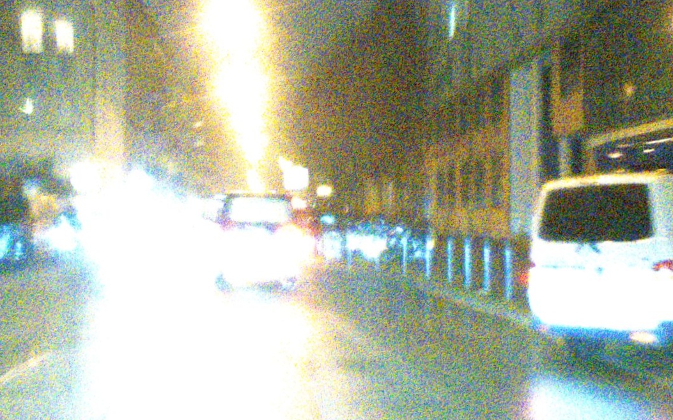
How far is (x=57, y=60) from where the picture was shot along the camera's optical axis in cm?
4946

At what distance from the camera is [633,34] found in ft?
89.4

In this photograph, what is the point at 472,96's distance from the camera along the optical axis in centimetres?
5143

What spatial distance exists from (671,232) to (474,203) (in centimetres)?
4222

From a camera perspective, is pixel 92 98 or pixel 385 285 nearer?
pixel 385 285

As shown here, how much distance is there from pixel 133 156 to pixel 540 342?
2405 inches

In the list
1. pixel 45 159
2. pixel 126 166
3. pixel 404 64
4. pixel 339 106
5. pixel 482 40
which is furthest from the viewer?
pixel 126 166

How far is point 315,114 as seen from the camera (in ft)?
119

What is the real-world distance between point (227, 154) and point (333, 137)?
372 cm

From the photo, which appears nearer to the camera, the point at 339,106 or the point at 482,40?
the point at 339,106

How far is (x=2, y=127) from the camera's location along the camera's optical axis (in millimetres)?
49676

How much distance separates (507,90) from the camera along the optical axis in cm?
4480

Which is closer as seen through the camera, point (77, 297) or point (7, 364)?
point (7, 364)

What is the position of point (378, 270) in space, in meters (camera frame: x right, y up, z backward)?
(1.06, -1.48, -26.55)

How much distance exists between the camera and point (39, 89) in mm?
49343

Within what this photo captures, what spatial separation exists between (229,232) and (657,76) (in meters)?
11.6

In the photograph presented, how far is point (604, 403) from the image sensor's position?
1068 cm

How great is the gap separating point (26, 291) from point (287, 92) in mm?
17740

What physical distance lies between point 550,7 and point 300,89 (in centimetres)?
1000

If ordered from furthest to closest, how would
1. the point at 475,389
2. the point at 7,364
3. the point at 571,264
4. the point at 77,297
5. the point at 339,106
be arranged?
the point at 339,106, the point at 77,297, the point at 571,264, the point at 7,364, the point at 475,389

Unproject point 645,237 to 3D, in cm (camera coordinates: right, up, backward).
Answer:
(304, -26, -1045)

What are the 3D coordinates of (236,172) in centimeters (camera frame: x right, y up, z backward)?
(-351, 125, -3585)

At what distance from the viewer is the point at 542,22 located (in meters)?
39.9
